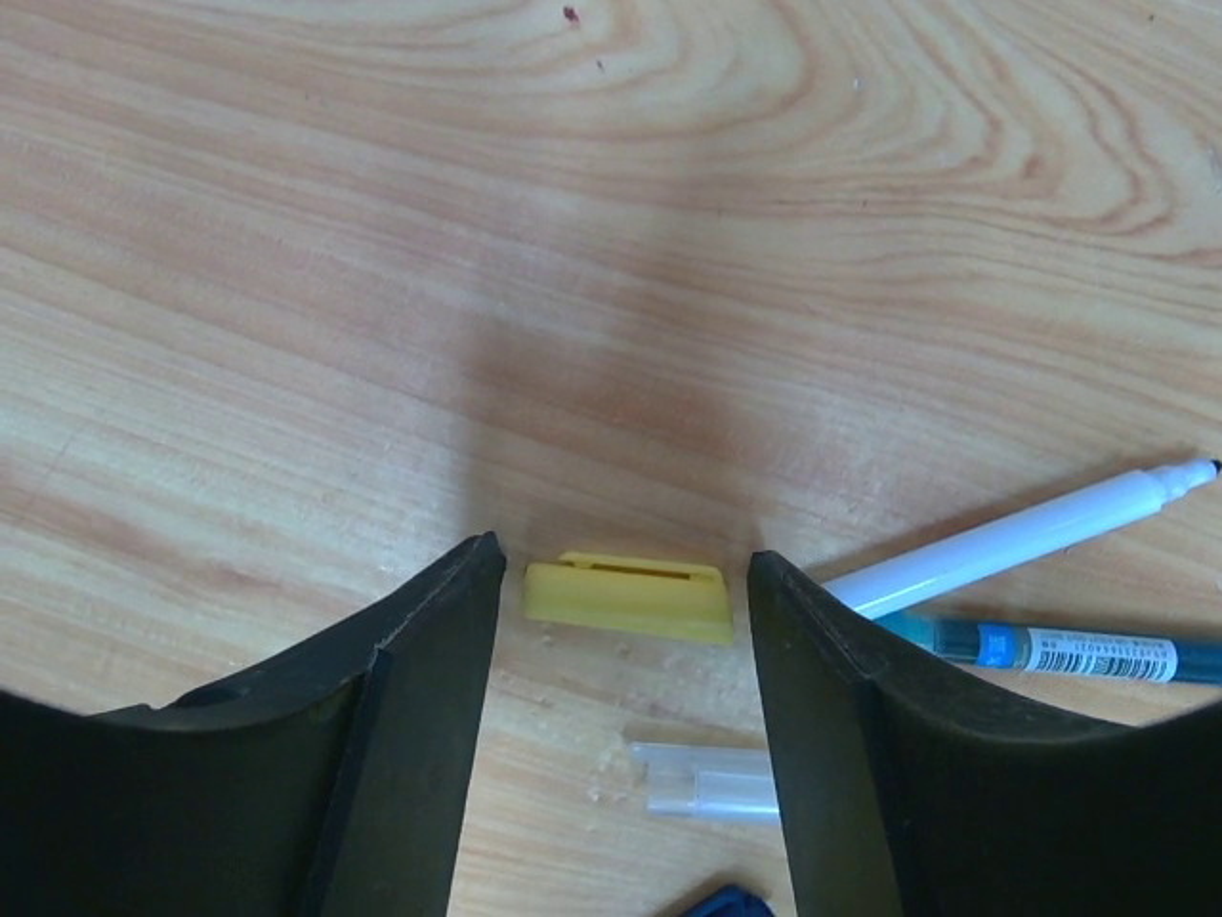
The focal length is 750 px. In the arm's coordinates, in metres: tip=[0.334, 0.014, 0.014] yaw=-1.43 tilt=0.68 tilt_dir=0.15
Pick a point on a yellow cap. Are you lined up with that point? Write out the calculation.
Yellow cap: pixel (592, 591)
Spot straight below the gripper: (619, 555)
Offset right in the image: about -0.005 m
Offset up in the image: about -0.006 m
Image right, in the arm's axes = (cos(yaw), sin(yaw)) = (cos(-1.43), sin(-1.43)) = (0.140, -0.990)
Image up, in the arm's axes = (-sin(yaw), cos(yaw)) = (0.990, 0.140)
Move = offset right * image right + offset up * image up = -0.005 * (0.140, -0.990) + (-0.006) * (0.990, 0.140) = (-0.007, 0.004) m
Goal = tip + move = (0.334, 0.014) + (-0.007, 0.004) = (0.327, 0.018) m
Length of the move = sqrt((-0.007)^2 + 0.004^2) = 0.008 m
Lined up (within 0.02 m)? 0.008 < 0.02, so yes
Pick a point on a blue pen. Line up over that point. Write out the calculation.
Blue pen: pixel (1058, 650)
Spot straight below the gripper: (619, 555)
Offset right in the image: about 0.089 m
Offset up in the image: about -0.016 m
Image right, in the arm's axes = (cos(yaw), sin(yaw)) = (cos(-1.43), sin(-1.43)) = (0.140, -0.990)
Image up, in the arm's axes = (-sin(yaw), cos(yaw)) = (0.990, 0.140)
Move = offset right * image right + offset up * image up = 0.089 * (0.140, -0.990) + (-0.016) * (0.990, 0.140) = (-0.003, -0.090) m
Goal = tip + move = (0.334, 0.014) + (-0.003, -0.090) = (0.331, -0.076) m
Length of the move = sqrt((-0.003)^2 + (-0.090)^2) = 0.090 m
Lined up before moving (within 0.02 m)? 0.090 >= 0.02, so no
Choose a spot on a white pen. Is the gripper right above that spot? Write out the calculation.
White pen: pixel (1127, 497)
Spot straight below the gripper: (619, 555)
Offset right in the image: about 0.098 m
Offset up in the image: about 0.015 m
Image right, in the arm's axes = (cos(yaw), sin(yaw)) = (cos(-1.43), sin(-1.43)) = (0.140, -0.990)
Image up, in the arm's axes = (-sin(yaw), cos(yaw)) = (0.990, 0.140)
Move = offset right * image right + offset up * image up = 0.098 * (0.140, -0.990) + 0.015 * (0.990, 0.140) = (0.029, -0.095) m
Goal = tip + move = (0.334, 0.014) + (0.029, -0.095) = (0.363, -0.081) m
Length of the move = sqrt(0.029^2 + (-0.095)^2) = 0.099 m
Lined up (within 0.02 m)? 0.099 >= 0.02, so no
